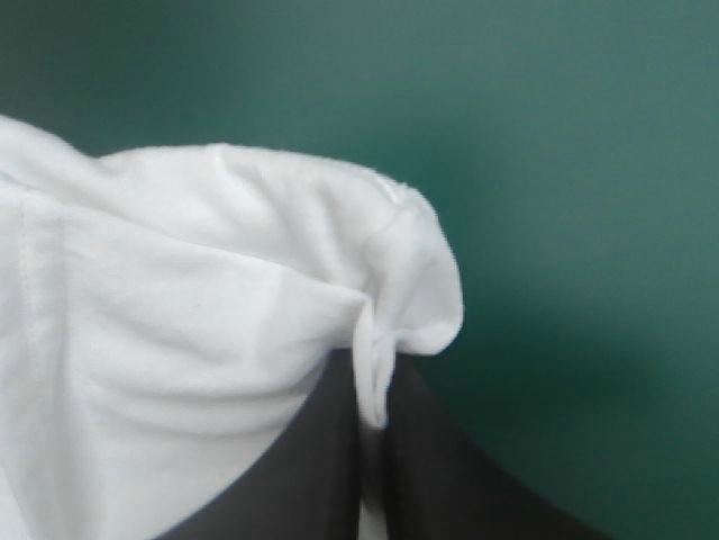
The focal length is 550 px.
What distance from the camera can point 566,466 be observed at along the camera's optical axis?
119mm

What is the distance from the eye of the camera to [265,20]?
11.2cm

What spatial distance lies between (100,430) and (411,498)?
0.296 ft

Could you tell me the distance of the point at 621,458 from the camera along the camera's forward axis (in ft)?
0.39

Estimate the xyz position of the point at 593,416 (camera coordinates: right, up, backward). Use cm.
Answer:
(4.9, -3.6, -11.7)

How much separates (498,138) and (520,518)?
0.234ft

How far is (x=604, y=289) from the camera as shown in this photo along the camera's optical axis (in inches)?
4.45

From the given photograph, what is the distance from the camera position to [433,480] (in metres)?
0.07

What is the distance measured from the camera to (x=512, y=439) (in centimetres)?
12.0

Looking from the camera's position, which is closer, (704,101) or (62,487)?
(704,101)

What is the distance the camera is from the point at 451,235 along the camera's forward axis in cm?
11.5

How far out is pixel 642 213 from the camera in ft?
0.36

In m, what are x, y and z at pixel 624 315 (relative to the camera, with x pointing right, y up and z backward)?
(0.054, -0.015, -0.114)

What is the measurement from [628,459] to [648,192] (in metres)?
0.06

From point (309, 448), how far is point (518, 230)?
0.06 meters

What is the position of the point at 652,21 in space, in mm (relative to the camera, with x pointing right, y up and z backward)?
(55, 42, -105)

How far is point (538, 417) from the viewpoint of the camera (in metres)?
0.12

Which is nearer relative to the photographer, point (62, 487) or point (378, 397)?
point (378, 397)

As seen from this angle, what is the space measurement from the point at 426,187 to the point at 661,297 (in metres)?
0.05
